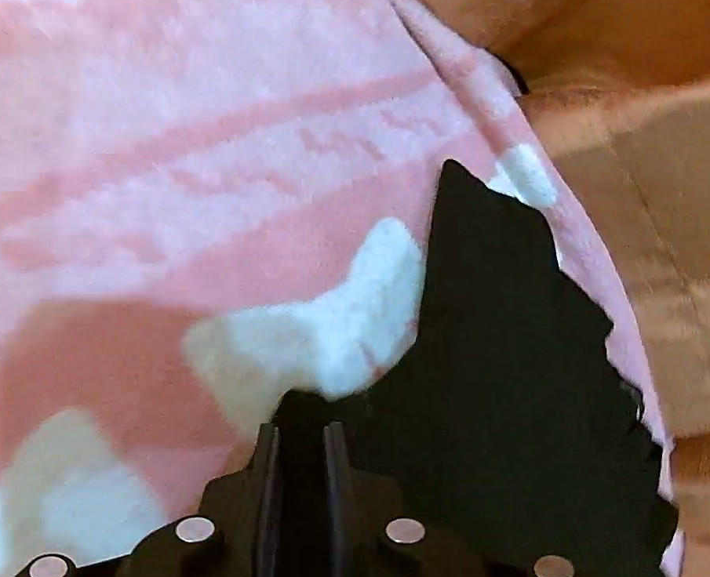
Depth estimate for the point at (453,237), please.
1) 36.1 cm
2) 21.6 cm
3) 60.4 cm
2
is the camera less than 3.6 cm away from the point at (365,571)
1) Yes
2) No
2
Need depth of the point at (409,445) from the camera.
1) 8.2 cm
2) 69.1 cm
3) 33.9 cm
4) 16.6 cm
4
Measure the straight-line distance from the point at (289,80) to the point at (409,445).
1) 15.2 cm
2) 31.1 cm
3) 7.4 cm
4) 3.6 cm
1
So how far away from us is the point at (191,167) in this picture?
1) 15.1 cm
2) 7.5 cm
1
depth of the point at (520,58)
1) 29.8 cm
2) 82.2 cm
3) 49.5 cm
4) 17.9 cm
1
Check whether the distance from the camera to the point at (199,60) exceeds 8.5 cm.
1) No
2) Yes
2
